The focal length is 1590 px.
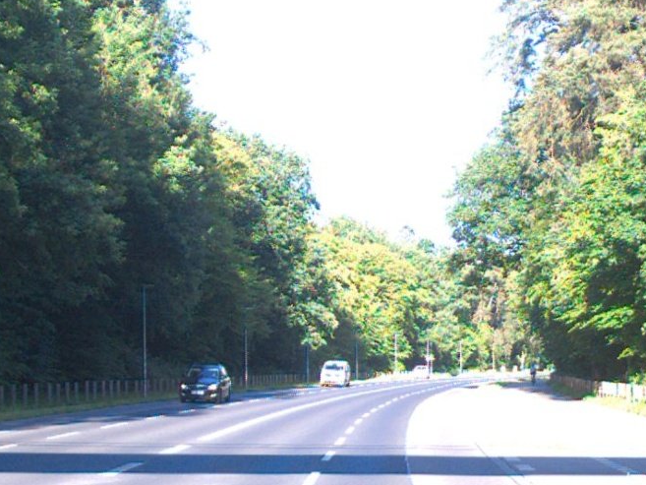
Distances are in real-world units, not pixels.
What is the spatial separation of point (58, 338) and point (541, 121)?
2480 centimetres

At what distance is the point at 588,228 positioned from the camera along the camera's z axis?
207 feet

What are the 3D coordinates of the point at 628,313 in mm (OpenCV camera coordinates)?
(12172, 2671, 62721)

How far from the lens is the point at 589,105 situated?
78.0 metres

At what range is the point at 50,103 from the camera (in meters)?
47.7

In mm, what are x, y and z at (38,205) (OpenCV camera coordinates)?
(-8853, -1077, 50353)

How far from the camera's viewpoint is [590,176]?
6399 cm

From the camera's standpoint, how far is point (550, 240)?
2862 inches

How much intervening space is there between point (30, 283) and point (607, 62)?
26491 mm

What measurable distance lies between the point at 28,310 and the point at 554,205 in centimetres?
2542

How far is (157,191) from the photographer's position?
66.0m

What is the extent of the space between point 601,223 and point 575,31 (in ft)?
39.3

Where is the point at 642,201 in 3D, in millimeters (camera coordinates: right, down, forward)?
(11662, -1441, 57705)

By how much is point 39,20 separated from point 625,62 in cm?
3408

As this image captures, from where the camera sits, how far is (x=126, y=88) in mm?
54779

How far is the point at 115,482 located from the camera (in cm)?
2099

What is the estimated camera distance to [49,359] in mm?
67558
